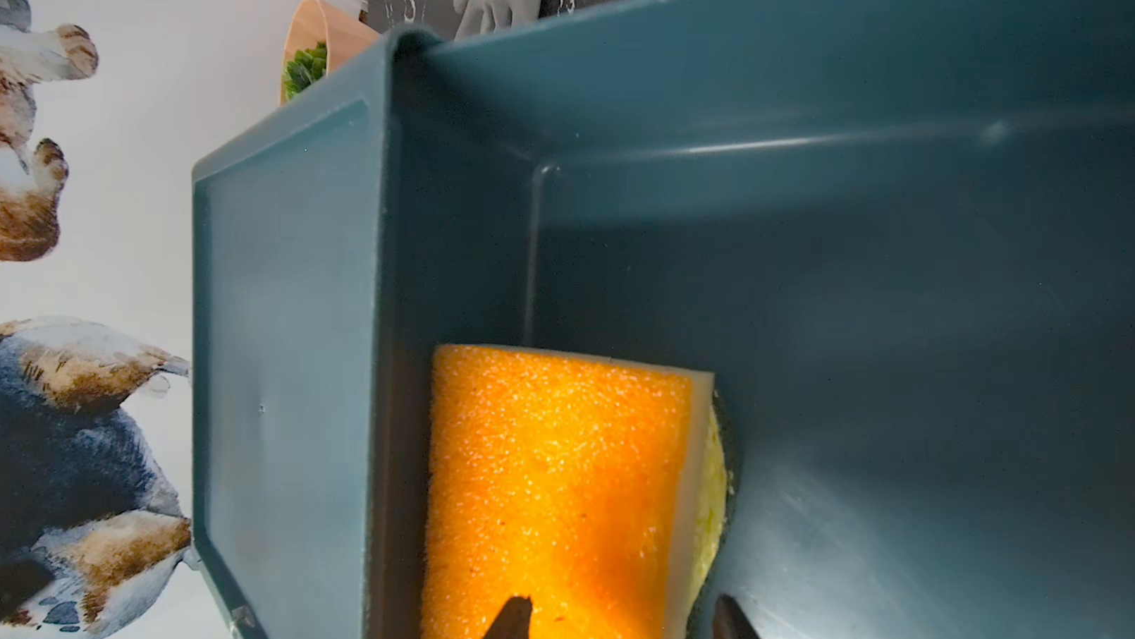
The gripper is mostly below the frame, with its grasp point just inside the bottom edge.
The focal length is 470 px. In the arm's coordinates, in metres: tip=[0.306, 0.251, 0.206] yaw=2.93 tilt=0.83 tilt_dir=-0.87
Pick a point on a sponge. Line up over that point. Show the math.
Sponge: at (549, 506)
Going straight down, the gripper lands at: (624, 620)
Error right in the image ≈ -0.016 m
Error up in the image ≈ 0.020 m
Image right, in the arm's axes = (cos(yaw), sin(yaw)) = (cos(2.93), sin(2.93)) = (-0.978, 0.210)
Image up, in the arm's axes = (-sin(yaw), cos(yaw)) = (-0.210, -0.978)
Move = error right * image right + error up * image up = -0.016 * (-0.978, 0.210) + 0.020 * (-0.210, -0.978) = (0.011, -0.023) m
Target = tip + move = (0.306, 0.251) + (0.011, -0.023) = (0.317, 0.228) m
Distance to move = sqrt(0.011^2 + (-0.023)^2) = 0.025 m
Lined up before moving (within 0.02 m)? 0.025 >= 0.02, so no
